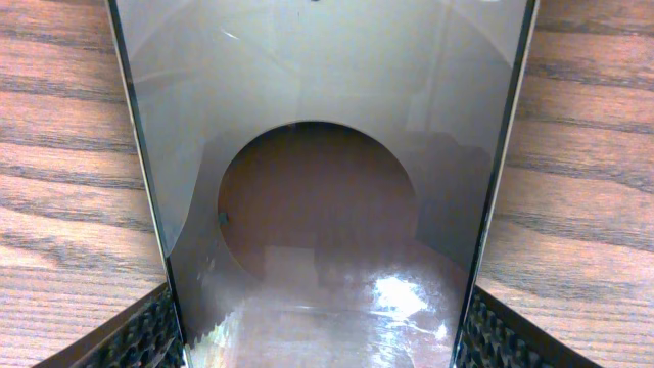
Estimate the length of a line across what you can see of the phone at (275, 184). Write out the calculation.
Real span ≈ 8.2 cm
Edge pixels: (146, 184), (498, 184)
Apparent span = 498 − 146 = 352 px
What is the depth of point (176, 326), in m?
0.083
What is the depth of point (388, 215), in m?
0.078
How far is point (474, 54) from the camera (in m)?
0.066
